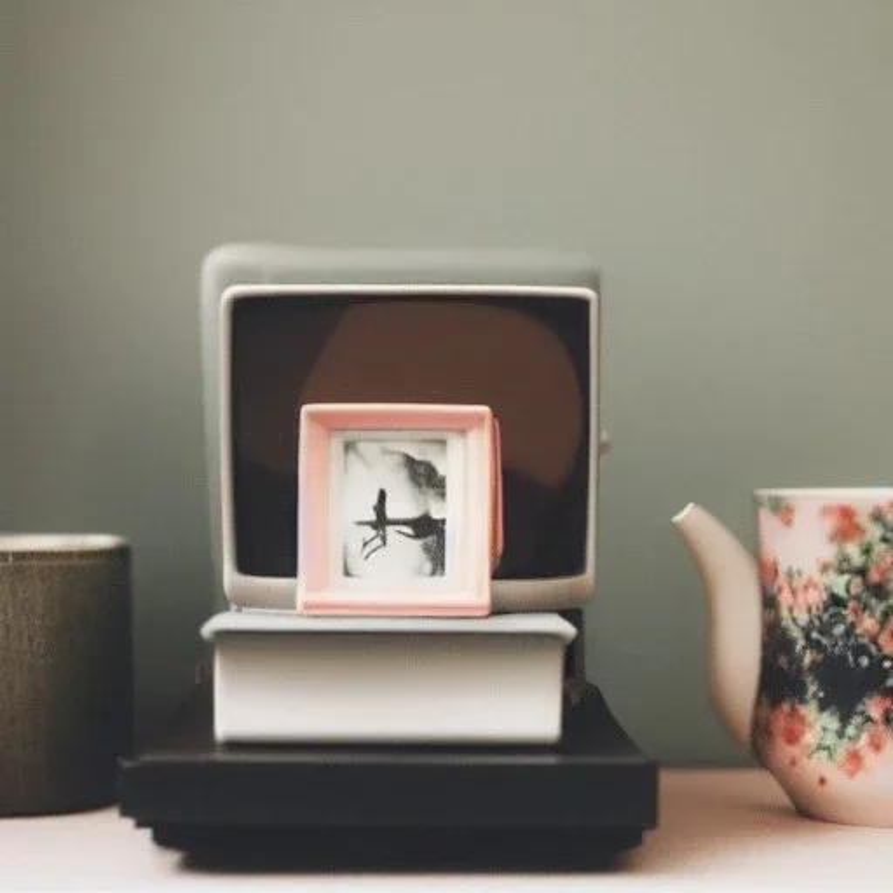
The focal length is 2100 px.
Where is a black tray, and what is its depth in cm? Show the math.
Location: (398, 796)
Opposite edges: (121, 796), (654, 796)
Apparent size = 654 - 121 = 533 px
True size ~ 28.3 cm
Depth = focal length * true size / apparent size = 2100 * 28.3 / 533 = 111.5 cm
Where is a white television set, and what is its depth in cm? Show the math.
Location: (403, 360)
Opposite edges: (204, 374), (599, 415)
Apparent size = sqrt((599 - 204)**2 + (415 - 374)**2) = 397 px
True size ~ 23.5 cm
Depth = focal length * true size / apparent size = 2100 * 23.5 / 397 = 124.3 cm
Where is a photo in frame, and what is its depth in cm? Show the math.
Location: (398, 508)
Opposite edges: (389, 614), (405, 403)
Apparent size = sqrt((405 - 389)**2 + (614 - 403)**2) = 212 px
True size ~ 12.2 cm
Depth = focal length * true size / apparent size = 2100 * 12.2 / 212 = 120.8 cm
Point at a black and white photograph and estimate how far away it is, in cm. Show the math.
Location: (395, 508)
Opposite edges: (395, 438), (395, 581)
Apparent size = 581 - 438 = 143 px
True size ~ 8.2 cm
Depth = focal length * true size / apparent size = 2100 * 8.2 / 143 = 120.4 cm
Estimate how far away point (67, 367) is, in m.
1.478
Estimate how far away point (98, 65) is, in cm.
148.9
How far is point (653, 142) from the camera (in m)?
1.491
